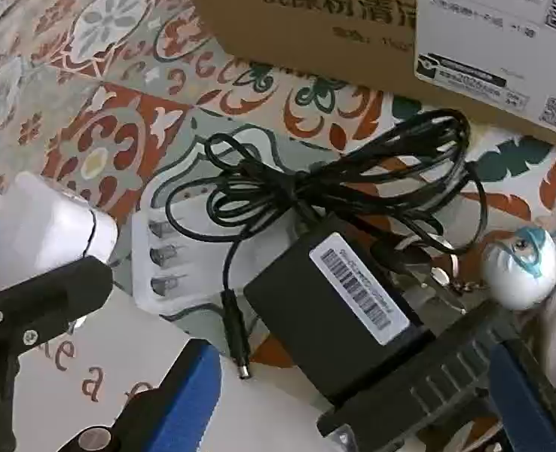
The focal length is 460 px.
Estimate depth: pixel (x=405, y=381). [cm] ~13.3 cm
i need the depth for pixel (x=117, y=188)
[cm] ~24.4 cm
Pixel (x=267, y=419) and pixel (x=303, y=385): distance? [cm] ~2.0 cm
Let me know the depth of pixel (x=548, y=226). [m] ~0.160 m
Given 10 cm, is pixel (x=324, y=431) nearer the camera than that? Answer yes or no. no
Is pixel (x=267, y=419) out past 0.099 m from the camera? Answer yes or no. yes
